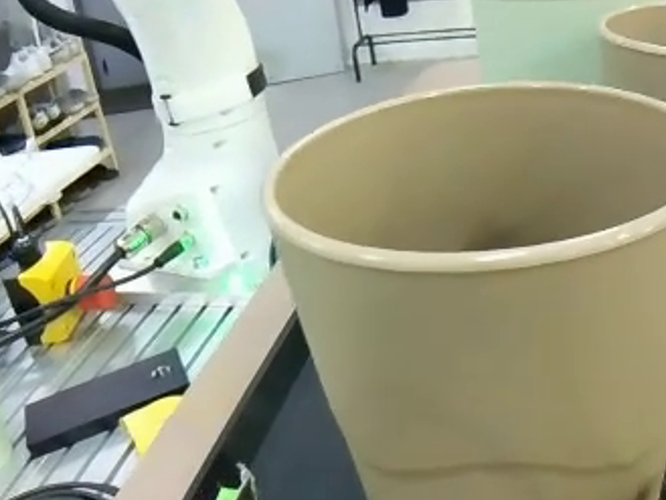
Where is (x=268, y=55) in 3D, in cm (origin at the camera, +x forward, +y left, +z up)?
(423.3, 40.2, 114.1)

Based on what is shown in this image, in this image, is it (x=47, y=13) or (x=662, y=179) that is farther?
(x=47, y=13)

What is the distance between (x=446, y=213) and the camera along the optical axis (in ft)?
0.59

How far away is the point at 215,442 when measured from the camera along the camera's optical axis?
29.7 centimetres

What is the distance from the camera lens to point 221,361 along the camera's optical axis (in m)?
0.37

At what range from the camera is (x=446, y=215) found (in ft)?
0.60

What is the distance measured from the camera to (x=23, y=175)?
104.6cm

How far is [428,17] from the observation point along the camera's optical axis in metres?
3.87

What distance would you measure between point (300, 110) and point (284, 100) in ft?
0.93

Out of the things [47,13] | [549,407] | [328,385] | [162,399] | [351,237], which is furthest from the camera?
[47,13]

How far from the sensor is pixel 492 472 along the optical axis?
122 millimetres

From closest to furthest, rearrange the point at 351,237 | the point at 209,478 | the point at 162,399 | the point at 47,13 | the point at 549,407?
the point at 549,407, the point at 351,237, the point at 209,478, the point at 162,399, the point at 47,13

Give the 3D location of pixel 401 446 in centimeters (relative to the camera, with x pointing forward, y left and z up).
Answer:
(12.7, -1.2, -3.5)

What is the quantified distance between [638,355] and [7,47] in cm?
378.1

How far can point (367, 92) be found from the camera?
12.282 feet

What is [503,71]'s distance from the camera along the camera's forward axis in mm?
307

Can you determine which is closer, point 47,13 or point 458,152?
point 458,152

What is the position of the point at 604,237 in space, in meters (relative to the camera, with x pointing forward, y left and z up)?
(0.098, -0.038, 0.002)

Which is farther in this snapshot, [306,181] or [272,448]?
[272,448]

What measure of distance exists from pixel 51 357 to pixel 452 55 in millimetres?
3595

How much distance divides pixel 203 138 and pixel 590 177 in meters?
0.58

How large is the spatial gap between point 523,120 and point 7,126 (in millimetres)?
3285

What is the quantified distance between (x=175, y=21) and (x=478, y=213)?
1.719 ft
